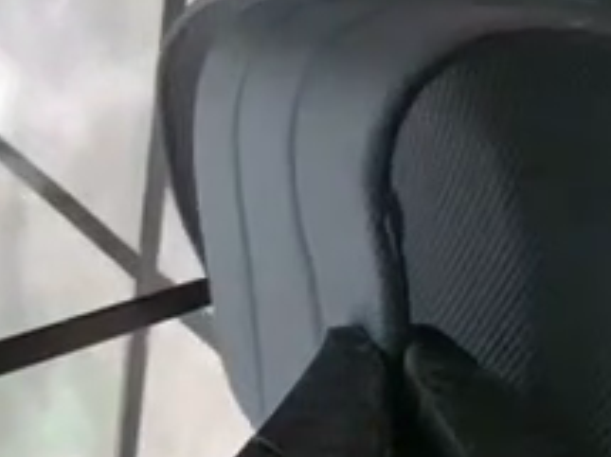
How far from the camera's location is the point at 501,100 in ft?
0.393

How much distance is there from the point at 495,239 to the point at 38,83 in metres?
2.356

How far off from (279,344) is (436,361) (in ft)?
0.162

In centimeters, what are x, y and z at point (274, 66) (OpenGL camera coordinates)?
(-0.5, 2.5, -14.0)

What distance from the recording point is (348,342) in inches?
3.86

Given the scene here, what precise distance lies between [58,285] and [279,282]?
7.960ft

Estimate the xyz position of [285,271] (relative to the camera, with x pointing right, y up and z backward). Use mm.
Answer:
(-3, -6, -136)

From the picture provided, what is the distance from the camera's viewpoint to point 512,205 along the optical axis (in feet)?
0.390

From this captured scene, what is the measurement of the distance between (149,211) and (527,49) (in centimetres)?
199.5

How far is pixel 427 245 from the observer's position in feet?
0.389

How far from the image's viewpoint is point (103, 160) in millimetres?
2179

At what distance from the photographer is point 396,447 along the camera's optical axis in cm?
9.0

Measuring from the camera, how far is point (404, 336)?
10.1cm

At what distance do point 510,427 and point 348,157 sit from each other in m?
0.051

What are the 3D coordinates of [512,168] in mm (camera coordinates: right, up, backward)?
(27, 8, -119)

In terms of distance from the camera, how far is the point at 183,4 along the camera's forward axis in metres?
1.834

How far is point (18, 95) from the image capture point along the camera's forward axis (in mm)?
2428
